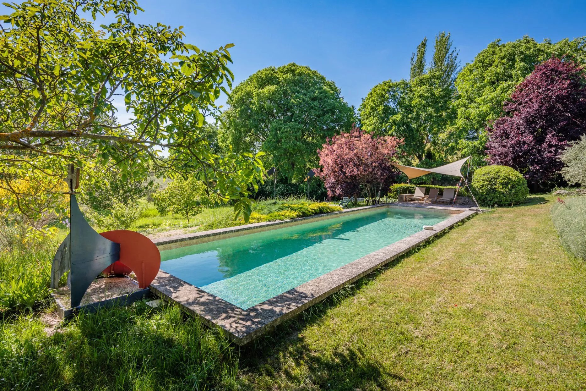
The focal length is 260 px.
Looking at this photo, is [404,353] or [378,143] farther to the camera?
[378,143]

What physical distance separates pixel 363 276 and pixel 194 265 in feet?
12.1

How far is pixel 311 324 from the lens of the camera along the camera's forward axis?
9.34ft

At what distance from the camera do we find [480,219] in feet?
31.2

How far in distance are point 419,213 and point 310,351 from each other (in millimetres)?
13007

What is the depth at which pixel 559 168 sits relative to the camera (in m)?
13.4

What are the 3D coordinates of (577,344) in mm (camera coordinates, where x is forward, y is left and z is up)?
(2408, -2656, -1389)

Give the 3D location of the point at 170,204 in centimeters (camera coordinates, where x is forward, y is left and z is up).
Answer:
(1036, 496, -37)

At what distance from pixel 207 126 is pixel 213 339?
24.3 m

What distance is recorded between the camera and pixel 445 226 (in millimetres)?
7862

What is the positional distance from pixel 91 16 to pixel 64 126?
1.21 meters

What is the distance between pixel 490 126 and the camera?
16.1 metres

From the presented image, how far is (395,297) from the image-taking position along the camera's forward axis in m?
3.44

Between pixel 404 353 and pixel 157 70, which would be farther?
pixel 157 70

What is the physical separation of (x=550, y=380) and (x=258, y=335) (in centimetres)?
240

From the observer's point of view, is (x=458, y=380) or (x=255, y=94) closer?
(x=458, y=380)

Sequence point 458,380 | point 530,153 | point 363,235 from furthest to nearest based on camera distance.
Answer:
point 530,153, point 363,235, point 458,380

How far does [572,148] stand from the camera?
10.8 m

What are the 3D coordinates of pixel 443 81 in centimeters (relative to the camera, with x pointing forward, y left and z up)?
(2605, -1521, 1153)

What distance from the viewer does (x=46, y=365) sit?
6.58 ft

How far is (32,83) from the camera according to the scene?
98.1 inches

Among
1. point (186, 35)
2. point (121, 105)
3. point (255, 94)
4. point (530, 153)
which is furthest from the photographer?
point (255, 94)

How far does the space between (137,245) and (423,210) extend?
14.0 metres
